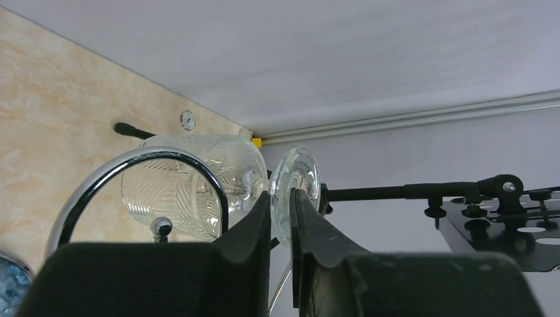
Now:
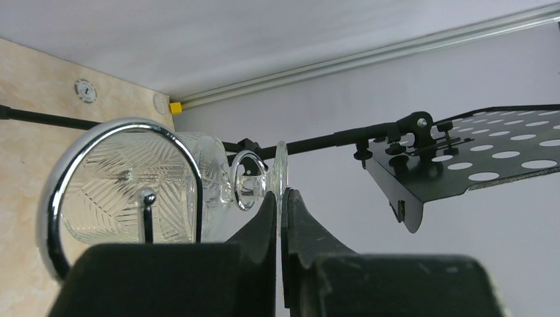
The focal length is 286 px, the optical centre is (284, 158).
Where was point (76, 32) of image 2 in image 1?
[191, 73]
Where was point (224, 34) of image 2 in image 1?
[309, 82]
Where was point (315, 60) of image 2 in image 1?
[395, 112]
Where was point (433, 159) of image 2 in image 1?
[519, 229]
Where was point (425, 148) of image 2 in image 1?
[512, 216]
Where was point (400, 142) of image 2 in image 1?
[481, 205]
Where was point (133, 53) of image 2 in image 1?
[230, 92]
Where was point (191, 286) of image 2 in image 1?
on the gripper
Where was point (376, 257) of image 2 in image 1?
on the gripper
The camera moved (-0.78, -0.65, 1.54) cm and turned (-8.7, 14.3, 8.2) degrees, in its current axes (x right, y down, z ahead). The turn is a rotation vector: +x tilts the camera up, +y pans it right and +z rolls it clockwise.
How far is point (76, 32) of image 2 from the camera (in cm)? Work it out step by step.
Match in image 1: (191, 73)
Lens distortion: small
Without the rotation = (191, 73) rotated by (8.7, -14.3, -8.2) degrees = (76, 31)
Disparity in y = 31 - 32 = -1 px, too small to triangulate
Depth by eye: about 39.5 cm
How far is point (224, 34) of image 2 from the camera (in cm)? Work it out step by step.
Match in image 1: (309, 82)
Lens distortion: small
Without the rotation = (309, 82) rotated by (8.7, -14.3, -8.2) degrees = (221, 34)
Disparity in x = 221 - 224 = -3 px, too small to triangulate
Depth by eye: about 49.4 cm
